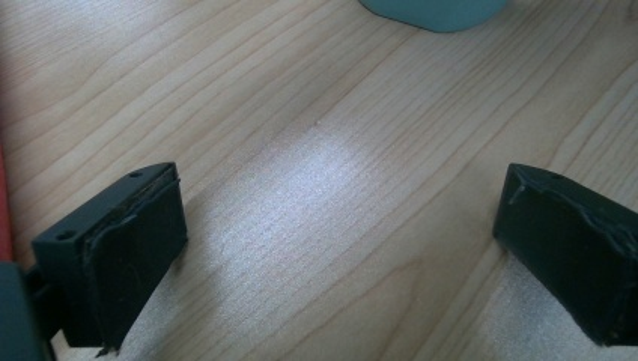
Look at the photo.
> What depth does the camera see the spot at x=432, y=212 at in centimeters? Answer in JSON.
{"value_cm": 10.0}
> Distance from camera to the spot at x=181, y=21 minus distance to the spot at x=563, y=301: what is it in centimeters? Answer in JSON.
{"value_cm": 6.0}
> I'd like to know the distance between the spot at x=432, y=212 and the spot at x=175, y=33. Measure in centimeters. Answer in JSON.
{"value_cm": 11.6}
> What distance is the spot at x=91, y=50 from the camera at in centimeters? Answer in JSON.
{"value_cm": 12.3}
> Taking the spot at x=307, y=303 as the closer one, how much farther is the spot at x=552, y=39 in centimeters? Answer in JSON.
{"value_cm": 4.0}
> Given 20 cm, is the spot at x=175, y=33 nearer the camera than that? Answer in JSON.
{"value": true}
